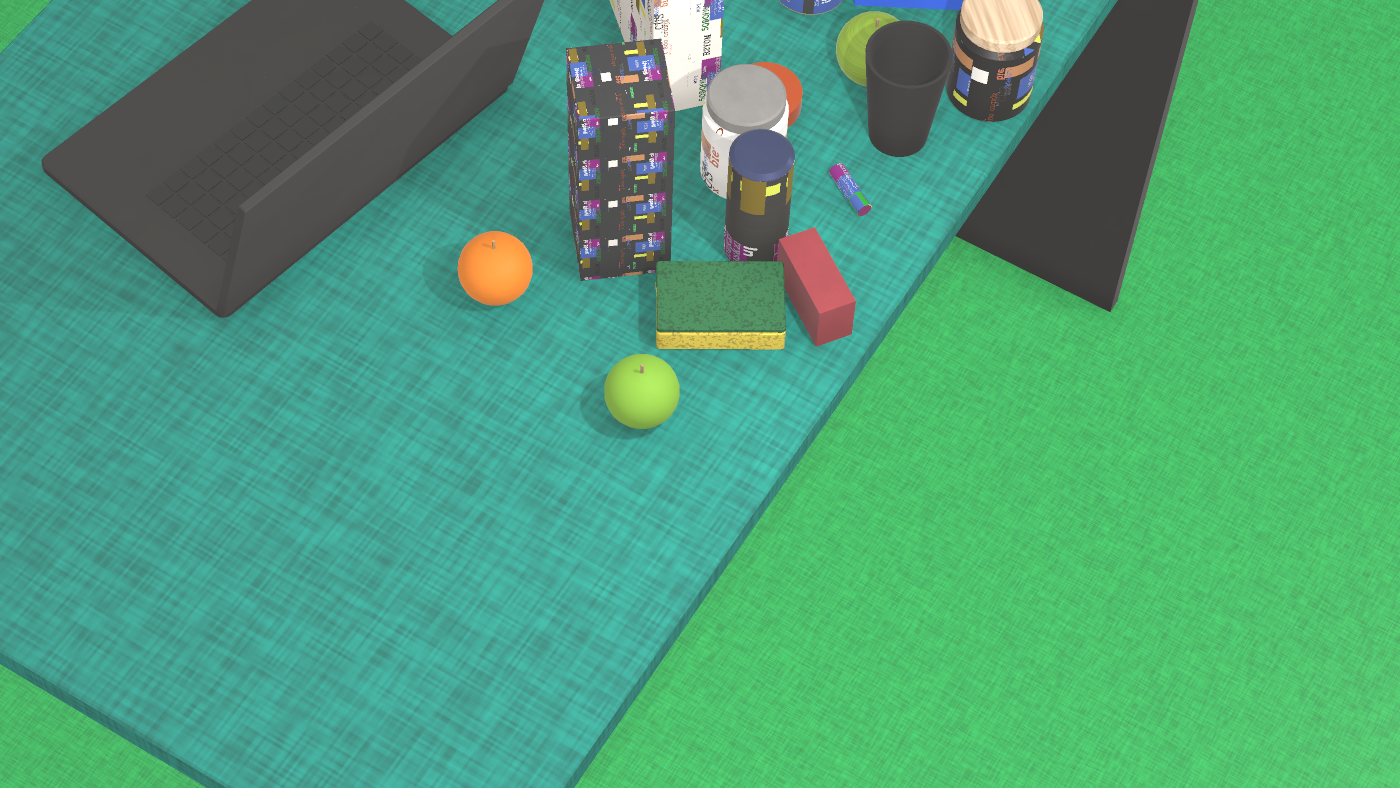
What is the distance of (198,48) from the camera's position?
7.990 feet

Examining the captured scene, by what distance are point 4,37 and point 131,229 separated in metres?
1.263

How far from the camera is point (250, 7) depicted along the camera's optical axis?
2462 millimetres

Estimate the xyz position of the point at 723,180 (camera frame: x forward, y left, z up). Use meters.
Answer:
(2.351, -0.020, 0.180)

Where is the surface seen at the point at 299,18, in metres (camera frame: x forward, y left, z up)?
(2.457, 0.353, 0.331)

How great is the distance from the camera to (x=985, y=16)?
235.2cm

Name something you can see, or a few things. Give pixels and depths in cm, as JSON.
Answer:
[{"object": "can", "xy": [758, 195], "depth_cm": 224.2}, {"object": "box", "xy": [620, 157], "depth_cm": 219.2}]

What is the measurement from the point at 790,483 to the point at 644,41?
1060 millimetres

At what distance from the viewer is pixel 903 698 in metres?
3.025

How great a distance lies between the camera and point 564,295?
2.319 m

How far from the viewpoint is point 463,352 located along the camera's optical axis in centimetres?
228.6

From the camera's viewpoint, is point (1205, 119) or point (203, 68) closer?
point (203, 68)

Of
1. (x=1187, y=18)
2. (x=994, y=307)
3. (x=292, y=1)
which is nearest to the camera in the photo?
(x=292, y=1)

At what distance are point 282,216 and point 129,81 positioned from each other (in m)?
0.324

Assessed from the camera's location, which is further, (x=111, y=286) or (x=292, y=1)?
(x=292, y=1)

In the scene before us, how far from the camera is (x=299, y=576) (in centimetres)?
216.9

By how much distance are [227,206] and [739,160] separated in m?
0.444

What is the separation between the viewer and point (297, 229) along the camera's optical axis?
2.253 metres
